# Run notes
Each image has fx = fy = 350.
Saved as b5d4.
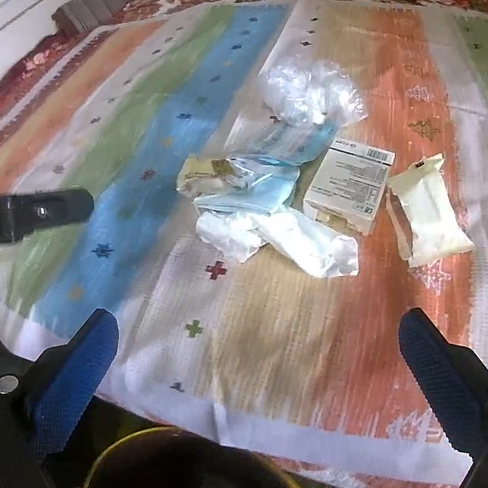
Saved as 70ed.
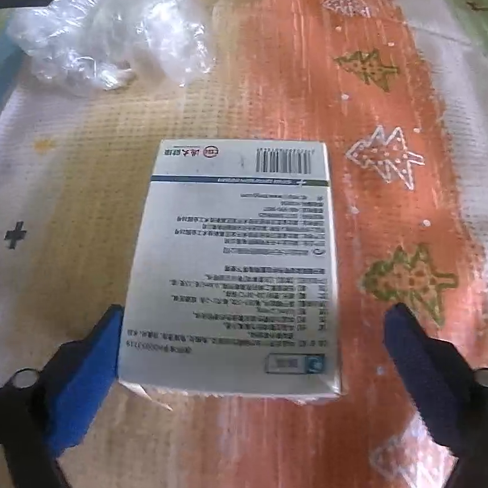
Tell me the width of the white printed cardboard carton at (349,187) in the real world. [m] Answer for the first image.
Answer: It measures about 0.071 metres.
